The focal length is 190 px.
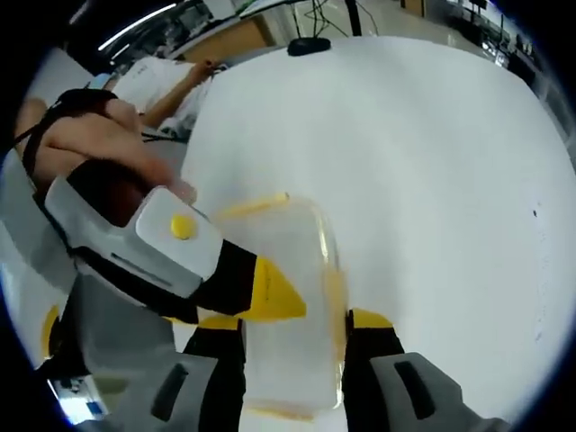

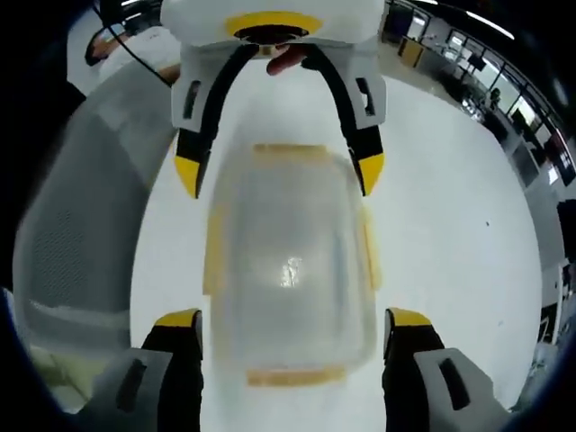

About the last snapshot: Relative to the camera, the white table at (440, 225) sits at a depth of 222 mm.
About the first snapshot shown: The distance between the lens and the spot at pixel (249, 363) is 184 mm.
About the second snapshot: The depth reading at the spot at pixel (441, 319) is 169 mm.
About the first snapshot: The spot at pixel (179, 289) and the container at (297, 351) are 174 mm apart.
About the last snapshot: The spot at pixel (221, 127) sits 269 mm from the camera.
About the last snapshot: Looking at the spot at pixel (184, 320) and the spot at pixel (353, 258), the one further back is the spot at pixel (353, 258).
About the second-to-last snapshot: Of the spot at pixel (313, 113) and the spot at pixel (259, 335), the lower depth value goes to the spot at pixel (259, 335).
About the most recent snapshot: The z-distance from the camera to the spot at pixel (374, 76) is 80 mm.
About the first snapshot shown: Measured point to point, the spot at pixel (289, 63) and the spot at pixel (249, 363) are 535 mm apart.
